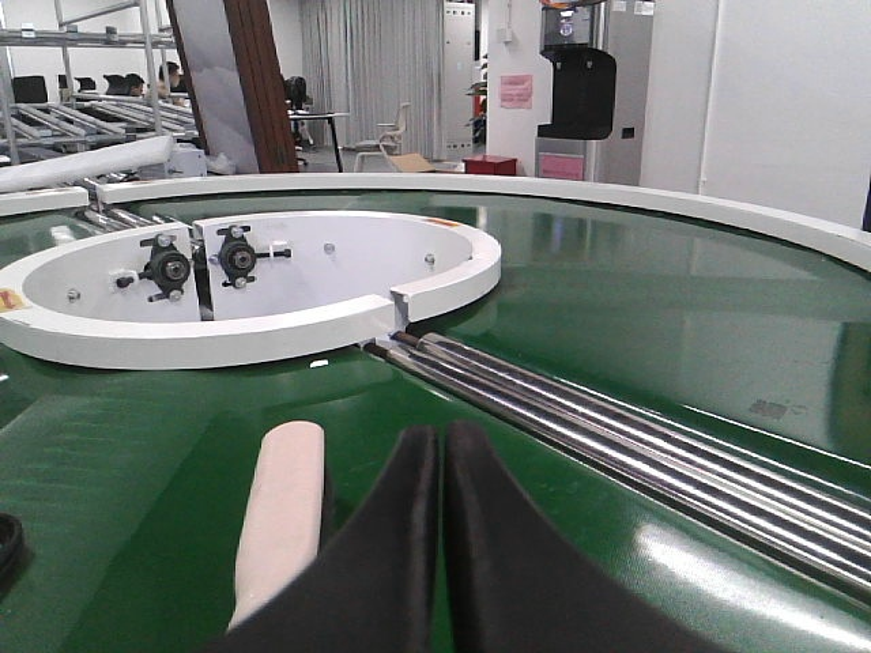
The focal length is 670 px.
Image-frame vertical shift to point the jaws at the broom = Down.
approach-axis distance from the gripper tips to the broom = 15.7 centimetres.
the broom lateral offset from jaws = Left 7.1 centimetres.
